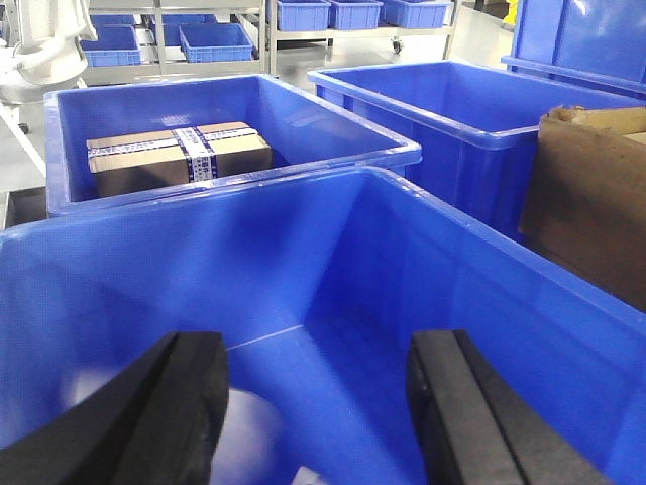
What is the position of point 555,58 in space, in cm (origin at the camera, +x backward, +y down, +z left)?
(-105.4, -34.6, -51.1)

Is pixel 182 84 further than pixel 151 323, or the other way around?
pixel 182 84

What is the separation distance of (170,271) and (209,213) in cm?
5.8

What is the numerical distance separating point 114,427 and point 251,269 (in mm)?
373

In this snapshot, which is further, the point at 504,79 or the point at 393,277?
the point at 504,79

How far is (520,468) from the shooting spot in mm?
71

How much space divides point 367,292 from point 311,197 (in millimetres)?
122

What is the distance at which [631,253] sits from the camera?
0.482 m

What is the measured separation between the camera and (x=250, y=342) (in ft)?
1.573

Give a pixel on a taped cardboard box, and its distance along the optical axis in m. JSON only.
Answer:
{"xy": [177, 157], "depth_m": 0.702}

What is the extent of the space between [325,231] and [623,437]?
0.273 m

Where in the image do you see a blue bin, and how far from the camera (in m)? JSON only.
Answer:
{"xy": [333, 192], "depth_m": 0.459}

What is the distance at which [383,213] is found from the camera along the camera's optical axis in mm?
460

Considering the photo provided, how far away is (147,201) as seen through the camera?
0.401 m

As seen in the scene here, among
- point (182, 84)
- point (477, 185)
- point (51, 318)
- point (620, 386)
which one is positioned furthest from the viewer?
point (182, 84)

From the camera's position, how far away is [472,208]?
607 mm

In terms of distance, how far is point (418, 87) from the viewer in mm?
1039

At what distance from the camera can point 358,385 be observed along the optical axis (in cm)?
43.4

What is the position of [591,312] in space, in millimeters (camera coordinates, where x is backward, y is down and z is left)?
(-286, 51, -159)
